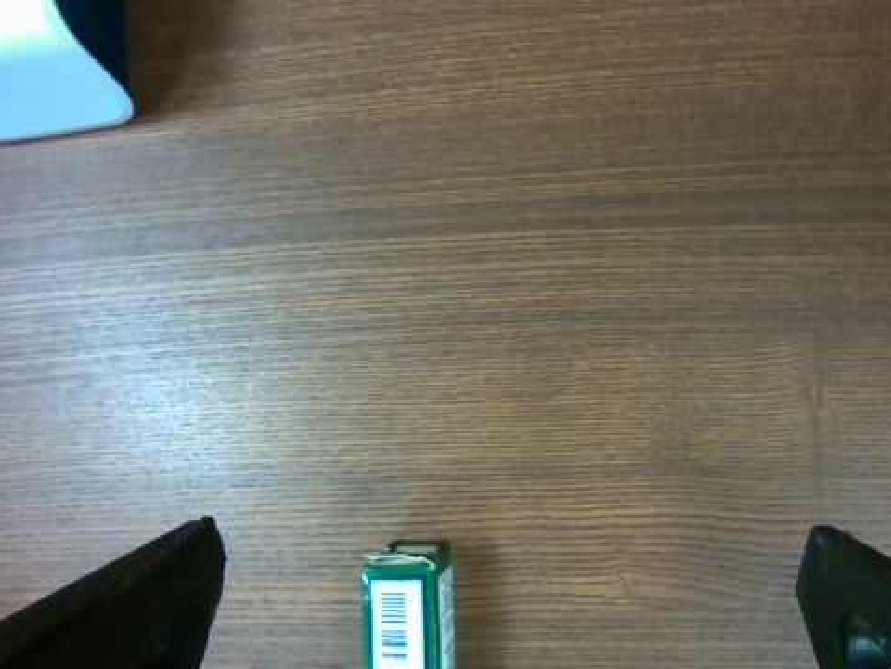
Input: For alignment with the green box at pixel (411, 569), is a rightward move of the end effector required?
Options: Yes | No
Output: No
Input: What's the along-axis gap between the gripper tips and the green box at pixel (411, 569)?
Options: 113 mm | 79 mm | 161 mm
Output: 79 mm
